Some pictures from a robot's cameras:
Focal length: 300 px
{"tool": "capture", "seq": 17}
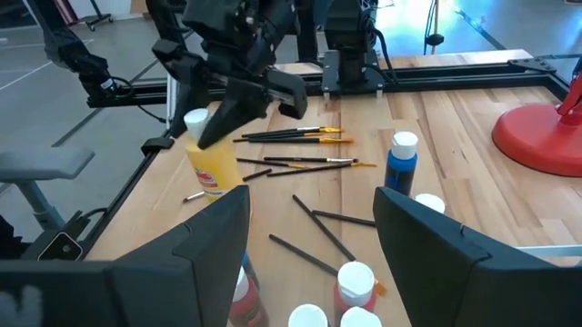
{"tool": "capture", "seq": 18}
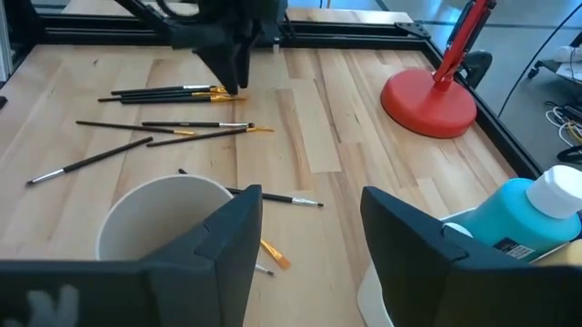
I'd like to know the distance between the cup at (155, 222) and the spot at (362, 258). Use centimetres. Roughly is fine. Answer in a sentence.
That's roughly 21 cm.
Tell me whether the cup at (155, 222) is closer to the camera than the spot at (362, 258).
yes
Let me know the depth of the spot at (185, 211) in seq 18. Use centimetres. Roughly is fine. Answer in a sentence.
It's about 22 cm away.
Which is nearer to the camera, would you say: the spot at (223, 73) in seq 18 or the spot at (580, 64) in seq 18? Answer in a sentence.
The spot at (223, 73) in seq 18 is closest.
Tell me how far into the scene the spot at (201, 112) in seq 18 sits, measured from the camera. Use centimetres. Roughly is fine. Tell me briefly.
Depth: 43 cm.
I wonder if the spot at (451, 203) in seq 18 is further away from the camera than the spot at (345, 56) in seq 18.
no
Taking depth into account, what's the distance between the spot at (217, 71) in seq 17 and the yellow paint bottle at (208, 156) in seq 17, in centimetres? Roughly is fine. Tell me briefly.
Roughly 9 cm.
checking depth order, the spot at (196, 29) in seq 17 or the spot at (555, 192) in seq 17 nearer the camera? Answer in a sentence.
The spot at (196, 29) in seq 17 is the nearer one.
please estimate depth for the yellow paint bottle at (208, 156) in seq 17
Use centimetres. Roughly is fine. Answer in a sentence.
I'd say 30 cm.
